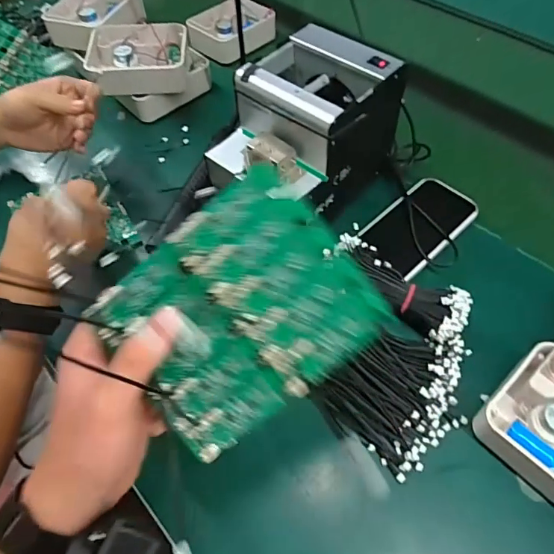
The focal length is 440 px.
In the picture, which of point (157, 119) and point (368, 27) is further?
point (368, 27)

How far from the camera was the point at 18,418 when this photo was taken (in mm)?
369

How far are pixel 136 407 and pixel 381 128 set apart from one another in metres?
0.400

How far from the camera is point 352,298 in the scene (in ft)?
0.845

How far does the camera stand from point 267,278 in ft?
0.847

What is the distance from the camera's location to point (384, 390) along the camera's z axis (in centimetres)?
38.5

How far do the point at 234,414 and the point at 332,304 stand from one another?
8.9 cm

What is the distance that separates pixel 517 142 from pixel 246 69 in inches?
14.63

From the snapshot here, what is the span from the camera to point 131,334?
260mm

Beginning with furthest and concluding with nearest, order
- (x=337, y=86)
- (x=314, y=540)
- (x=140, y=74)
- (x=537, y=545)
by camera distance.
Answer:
(x=140, y=74), (x=337, y=86), (x=314, y=540), (x=537, y=545)

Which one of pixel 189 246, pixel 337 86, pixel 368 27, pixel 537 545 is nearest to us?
pixel 189 246

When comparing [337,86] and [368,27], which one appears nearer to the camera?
[337,86]

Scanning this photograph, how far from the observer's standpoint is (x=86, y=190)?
0.424 meters

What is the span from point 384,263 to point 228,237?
0.700 feet

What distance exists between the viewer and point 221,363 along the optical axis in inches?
10.43

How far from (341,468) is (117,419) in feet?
0.865

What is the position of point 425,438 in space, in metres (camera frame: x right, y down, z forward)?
(0.126, 0.137, 0.370)

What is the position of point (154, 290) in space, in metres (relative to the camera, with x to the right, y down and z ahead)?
(-0.074, 0.008, 0.266)

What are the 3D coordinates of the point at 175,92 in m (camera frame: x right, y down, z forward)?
(-0.140, -0.255, 0.604)

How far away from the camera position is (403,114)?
1.742 ft

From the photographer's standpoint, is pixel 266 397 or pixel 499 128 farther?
pixel 499 128

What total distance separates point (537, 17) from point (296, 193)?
2.057ft

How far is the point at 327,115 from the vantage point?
1.285 ft
